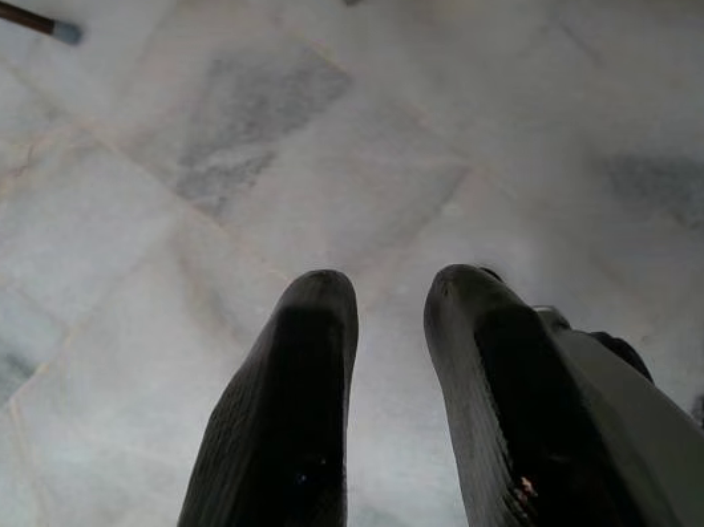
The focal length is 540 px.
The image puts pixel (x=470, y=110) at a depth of 64 cm.
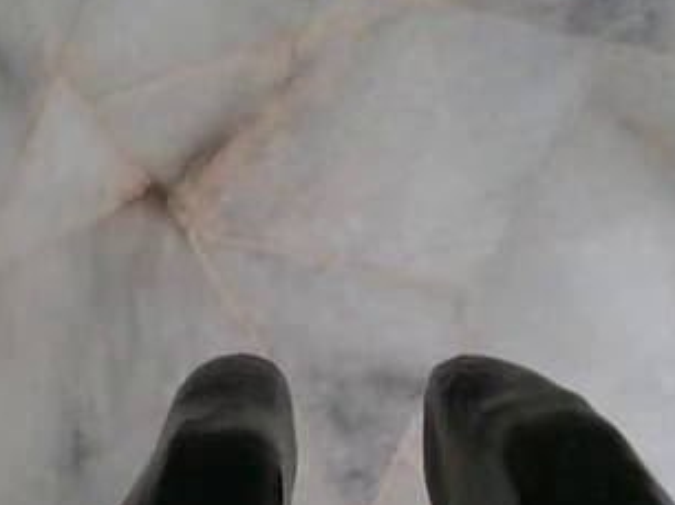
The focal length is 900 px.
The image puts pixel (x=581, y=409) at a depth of 8 cm.
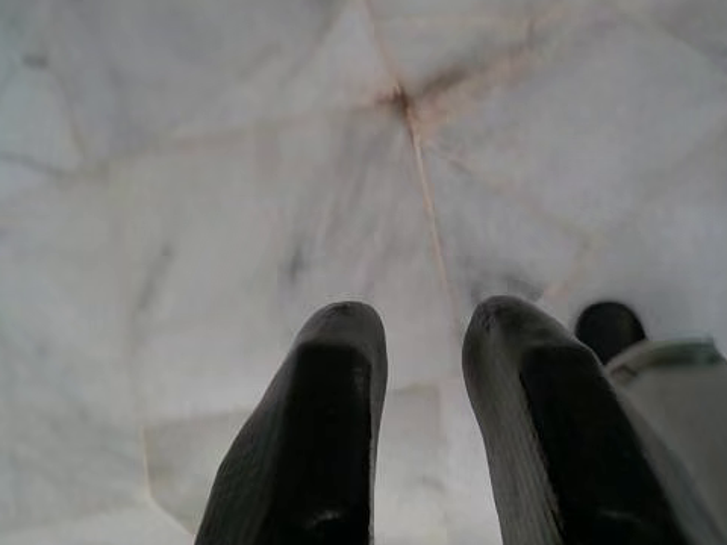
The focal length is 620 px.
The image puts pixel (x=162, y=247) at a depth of 76 cm.
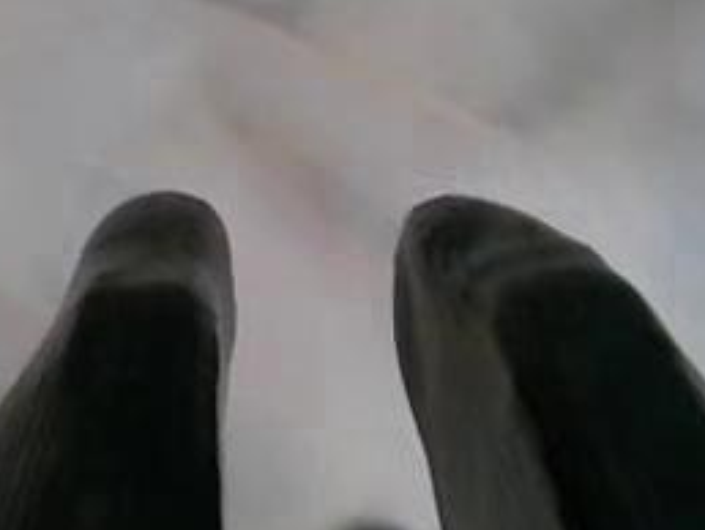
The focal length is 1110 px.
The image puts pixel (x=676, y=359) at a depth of 8 cm.
